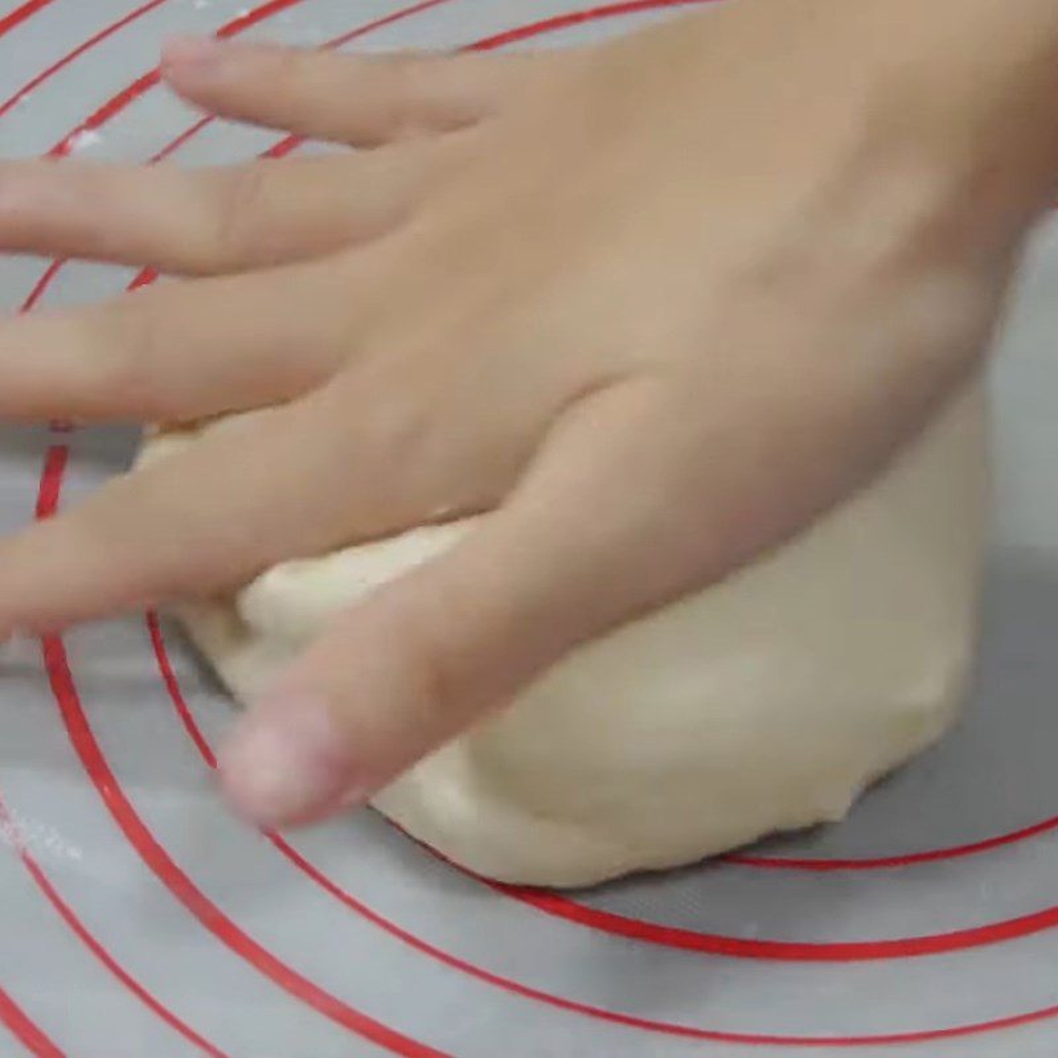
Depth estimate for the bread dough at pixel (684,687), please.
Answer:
Roughly 16.3 in from the viewpoint.
